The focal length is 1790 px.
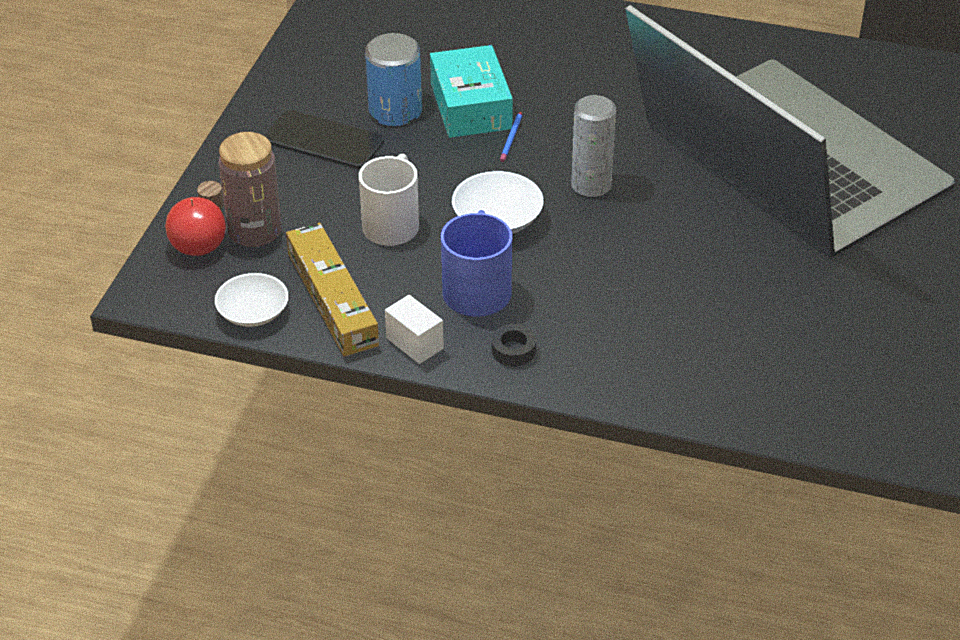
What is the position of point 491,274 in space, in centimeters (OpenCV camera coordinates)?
(1.4, -5.5, 216.5)

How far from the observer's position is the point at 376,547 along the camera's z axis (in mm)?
2871

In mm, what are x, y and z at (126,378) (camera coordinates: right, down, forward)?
(-620, 103, 3146)

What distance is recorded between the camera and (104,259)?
337.2 cm

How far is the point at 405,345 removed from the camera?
2152 mm

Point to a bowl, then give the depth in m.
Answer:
(500, 198), 2.360 m

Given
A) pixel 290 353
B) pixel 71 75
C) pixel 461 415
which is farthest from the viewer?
pixel 71 75

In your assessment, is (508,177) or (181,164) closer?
(508,177)

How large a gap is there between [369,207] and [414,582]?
2.563 feet

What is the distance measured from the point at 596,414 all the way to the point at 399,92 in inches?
23.56

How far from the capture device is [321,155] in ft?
7.961

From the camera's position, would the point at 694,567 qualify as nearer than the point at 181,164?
Yes

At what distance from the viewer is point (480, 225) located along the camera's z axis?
2215 millimetres

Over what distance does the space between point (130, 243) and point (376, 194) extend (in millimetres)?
1273

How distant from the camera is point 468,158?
2432 millimetres

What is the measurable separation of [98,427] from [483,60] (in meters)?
1.019

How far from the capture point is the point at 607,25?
8.717 ft

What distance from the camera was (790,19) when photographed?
3.931 meters
